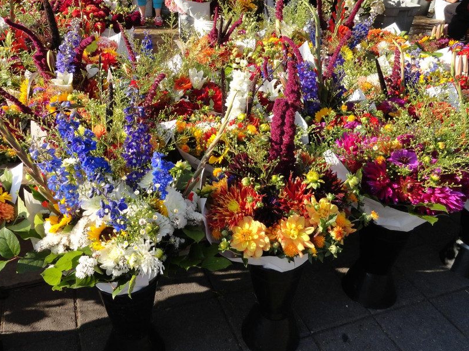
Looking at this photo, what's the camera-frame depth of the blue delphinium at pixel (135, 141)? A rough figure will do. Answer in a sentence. The picture puts the blue delphinium at pixel (135, 141) at a depth of 168 centimetres.
